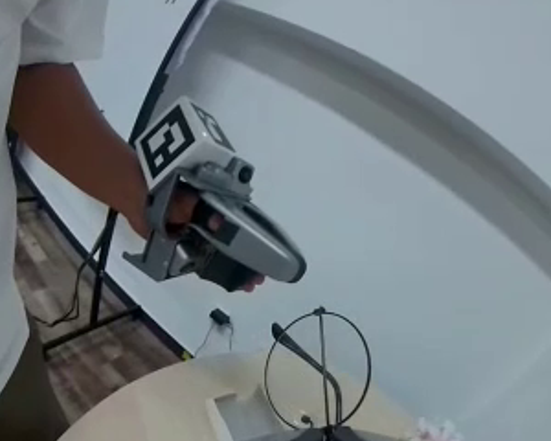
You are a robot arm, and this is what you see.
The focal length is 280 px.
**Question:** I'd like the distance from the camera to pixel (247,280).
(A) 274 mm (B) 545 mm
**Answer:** A

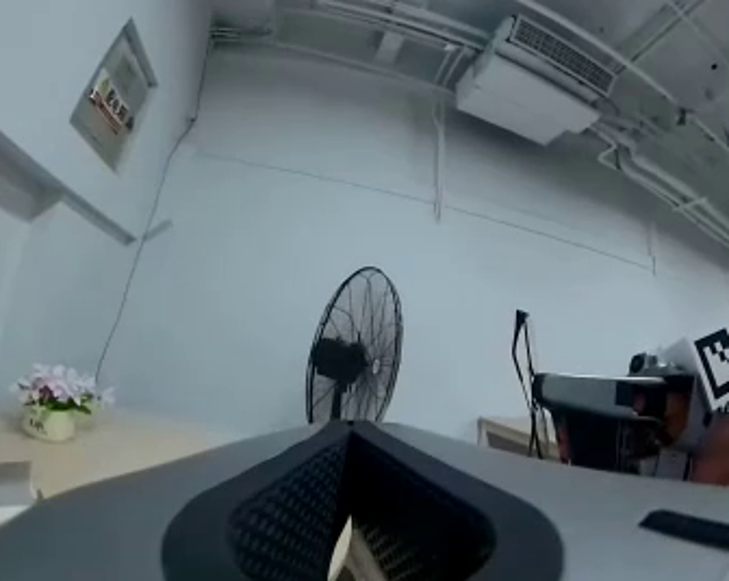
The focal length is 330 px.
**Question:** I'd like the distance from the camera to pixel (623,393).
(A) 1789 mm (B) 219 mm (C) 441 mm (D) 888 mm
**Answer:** B

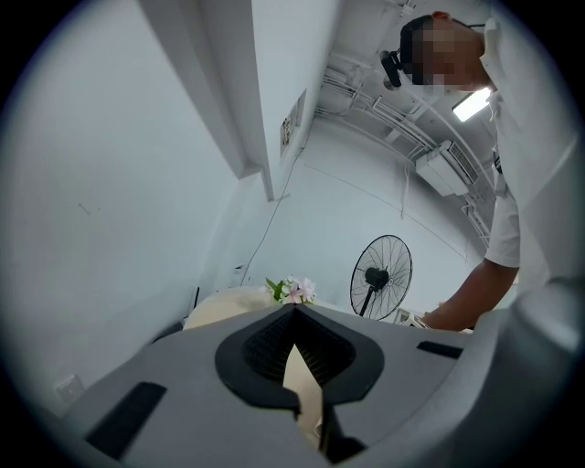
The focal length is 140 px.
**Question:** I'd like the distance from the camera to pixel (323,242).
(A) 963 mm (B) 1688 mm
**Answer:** B

